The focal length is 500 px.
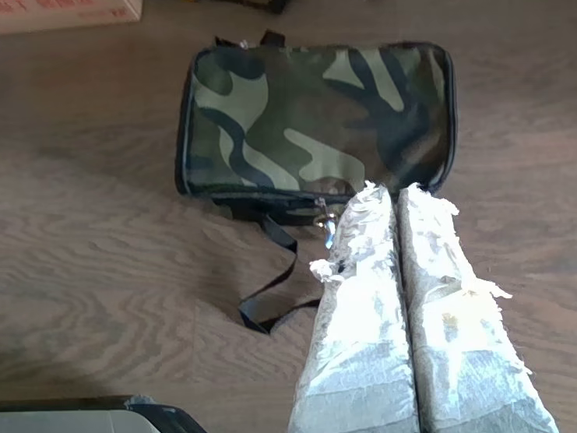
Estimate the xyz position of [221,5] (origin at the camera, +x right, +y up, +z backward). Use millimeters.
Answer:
(-109, 352, -874)

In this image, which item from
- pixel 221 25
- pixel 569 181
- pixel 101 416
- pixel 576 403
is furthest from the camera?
pixel 221 25

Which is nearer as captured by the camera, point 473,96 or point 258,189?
point 258,189

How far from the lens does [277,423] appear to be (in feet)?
2.09

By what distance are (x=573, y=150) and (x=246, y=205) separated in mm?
459

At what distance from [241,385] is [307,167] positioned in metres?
0.30

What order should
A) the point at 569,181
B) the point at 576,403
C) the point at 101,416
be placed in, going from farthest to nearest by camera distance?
the point at 569,181 → the point at 576,403 → the point at 101,416

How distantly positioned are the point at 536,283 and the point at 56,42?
862 millimetres

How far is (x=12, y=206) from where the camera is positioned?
829mm

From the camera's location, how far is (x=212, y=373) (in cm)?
67.8

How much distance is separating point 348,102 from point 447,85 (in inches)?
4.49

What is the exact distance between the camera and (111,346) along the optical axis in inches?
28.37

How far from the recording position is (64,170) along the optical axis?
83.0cm

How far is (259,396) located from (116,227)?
0.33m

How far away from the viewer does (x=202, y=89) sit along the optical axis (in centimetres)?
61.1

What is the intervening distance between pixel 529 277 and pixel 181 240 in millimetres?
486

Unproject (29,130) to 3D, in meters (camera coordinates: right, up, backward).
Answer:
(-0.412, 0.137, -0.870)

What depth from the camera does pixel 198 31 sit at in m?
0.87

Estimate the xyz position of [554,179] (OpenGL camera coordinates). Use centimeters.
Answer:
(36.8, 5.1, -65.8)

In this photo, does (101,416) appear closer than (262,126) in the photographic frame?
Yes

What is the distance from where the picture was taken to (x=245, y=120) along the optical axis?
1.934ft

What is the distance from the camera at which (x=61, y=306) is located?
29.78 inches

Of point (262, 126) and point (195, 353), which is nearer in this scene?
point (262, 126)
